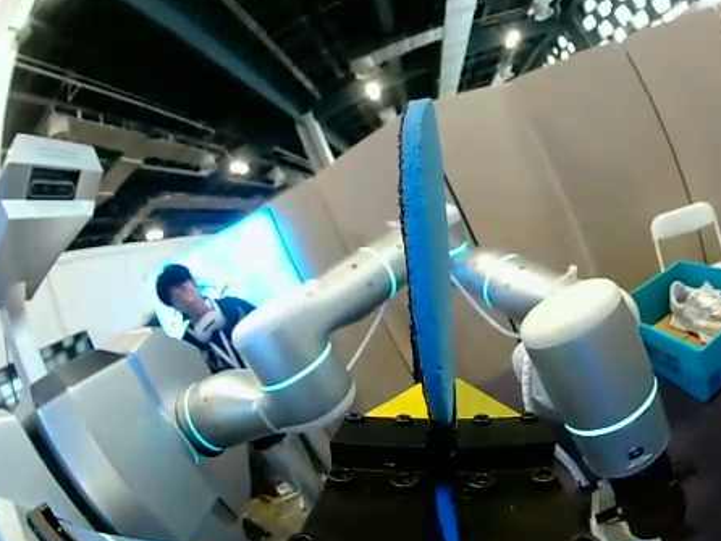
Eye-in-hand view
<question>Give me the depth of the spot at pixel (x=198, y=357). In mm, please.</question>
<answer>628 mm.</answer>
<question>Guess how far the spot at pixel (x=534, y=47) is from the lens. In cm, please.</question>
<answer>422.7 cm.</answer>
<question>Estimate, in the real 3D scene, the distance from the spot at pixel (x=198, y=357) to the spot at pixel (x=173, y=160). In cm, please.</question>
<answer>554.7 cm.</answer>
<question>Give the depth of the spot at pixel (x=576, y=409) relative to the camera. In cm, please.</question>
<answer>21.5 cm.</answer>
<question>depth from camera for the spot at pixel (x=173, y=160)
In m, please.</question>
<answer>4.936 m.</answer>
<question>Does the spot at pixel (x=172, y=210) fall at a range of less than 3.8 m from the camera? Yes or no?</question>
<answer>No.</answer>
